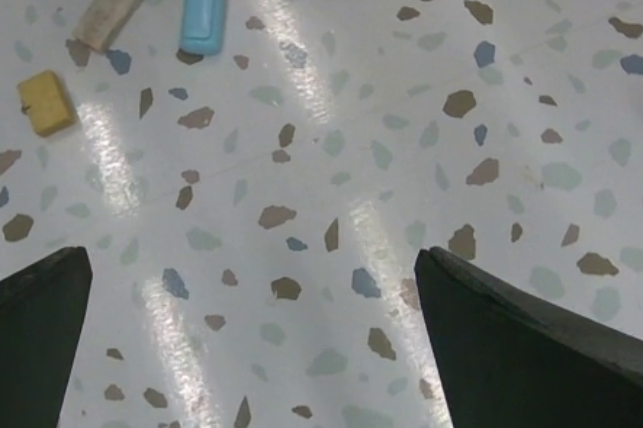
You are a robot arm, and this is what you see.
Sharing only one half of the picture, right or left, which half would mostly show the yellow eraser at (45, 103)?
left
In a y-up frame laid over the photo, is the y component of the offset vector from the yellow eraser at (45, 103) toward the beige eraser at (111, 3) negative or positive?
positive
